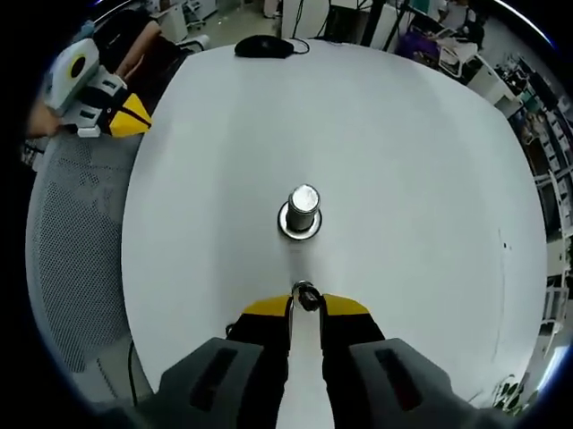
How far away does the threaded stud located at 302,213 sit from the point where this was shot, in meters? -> Roughly 0.107 m
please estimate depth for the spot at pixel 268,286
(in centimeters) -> Roughly 15.4 cm
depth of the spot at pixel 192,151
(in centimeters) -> Roughly 18.8 cm
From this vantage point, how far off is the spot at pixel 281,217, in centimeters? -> Roughly 15.5 cm
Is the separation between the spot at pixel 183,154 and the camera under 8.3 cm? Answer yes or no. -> No
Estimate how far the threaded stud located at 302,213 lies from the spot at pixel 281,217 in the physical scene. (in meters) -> Roughly 0.050 m
